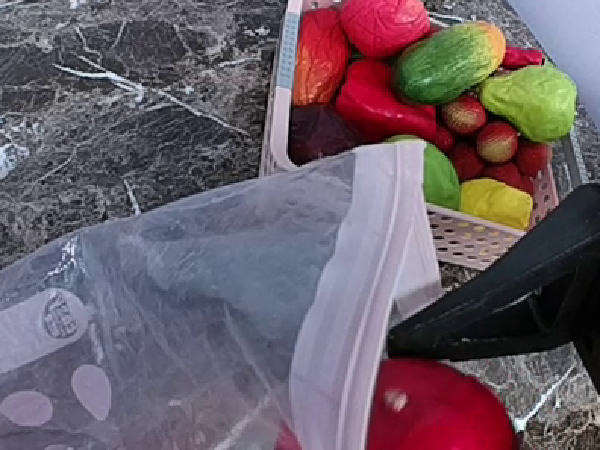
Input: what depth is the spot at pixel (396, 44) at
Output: About 379 mm.
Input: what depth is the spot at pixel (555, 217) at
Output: About 138 mm.
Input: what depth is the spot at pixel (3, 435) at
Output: About 232 mm.
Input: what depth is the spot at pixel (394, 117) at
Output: About 381 mm.
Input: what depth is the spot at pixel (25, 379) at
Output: About 254 mm.
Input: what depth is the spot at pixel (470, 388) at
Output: About 121 mm.
